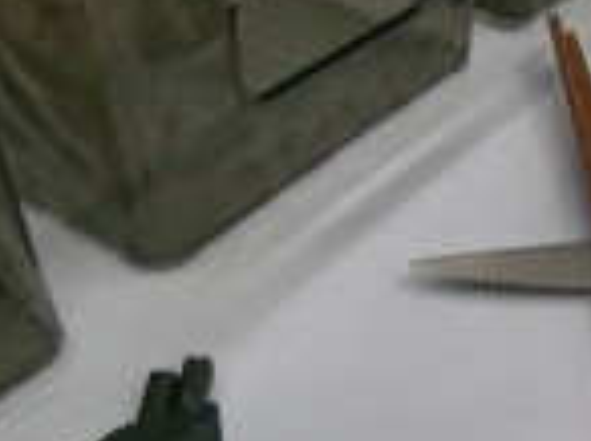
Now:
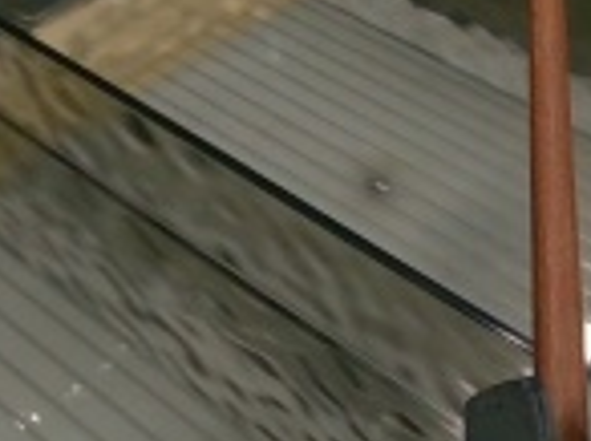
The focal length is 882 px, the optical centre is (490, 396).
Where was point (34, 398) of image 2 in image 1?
out of view
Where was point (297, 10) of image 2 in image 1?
out of view
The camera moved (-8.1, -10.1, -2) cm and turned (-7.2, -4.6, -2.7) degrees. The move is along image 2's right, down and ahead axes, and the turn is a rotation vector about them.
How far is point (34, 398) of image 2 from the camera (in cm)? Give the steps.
In image 1: out of view, so can't triangulate
Depth by eye: about 25.6 cm
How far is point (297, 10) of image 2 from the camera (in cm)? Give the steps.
In image 1: out of view, so can't triangulate
Depth by eye: about 37.1 cm
